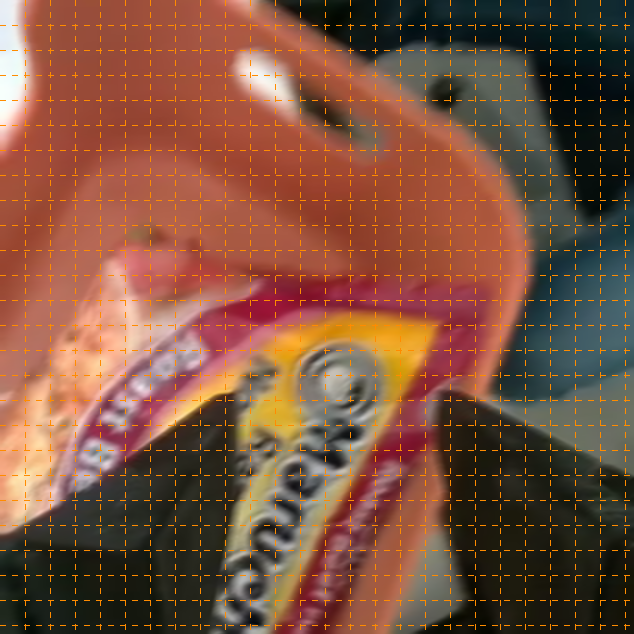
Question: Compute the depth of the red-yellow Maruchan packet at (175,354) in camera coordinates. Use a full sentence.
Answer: From the viewpoint of this photo, the red-yellow Maruchan packet at (175,354) is 156 millimeters away.

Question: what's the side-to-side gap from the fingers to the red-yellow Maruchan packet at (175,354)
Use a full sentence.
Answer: The lateral move that lines the hand up with the red-yellow Maruchan packet at (175,354) is 40 millimeters left.

